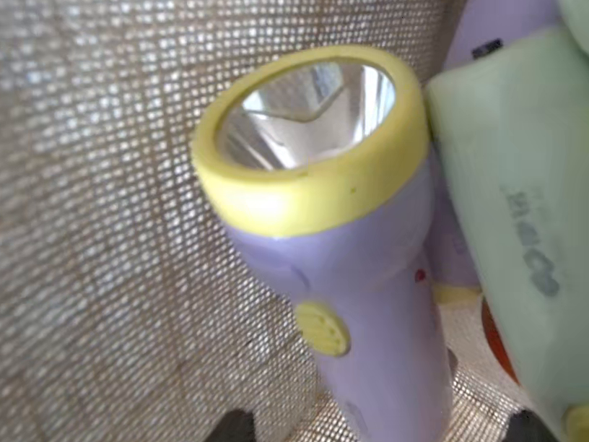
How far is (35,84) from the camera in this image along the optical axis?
0.08m

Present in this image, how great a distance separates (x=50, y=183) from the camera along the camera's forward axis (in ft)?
0.31

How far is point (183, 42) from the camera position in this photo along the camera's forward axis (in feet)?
0.31

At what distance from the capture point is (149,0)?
8.8 centimetres

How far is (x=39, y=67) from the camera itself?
0.273 feet

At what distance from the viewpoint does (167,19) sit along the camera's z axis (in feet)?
0.30

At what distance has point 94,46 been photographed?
0.09m

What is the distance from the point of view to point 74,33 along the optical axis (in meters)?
0.08

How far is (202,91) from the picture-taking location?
0.338ft
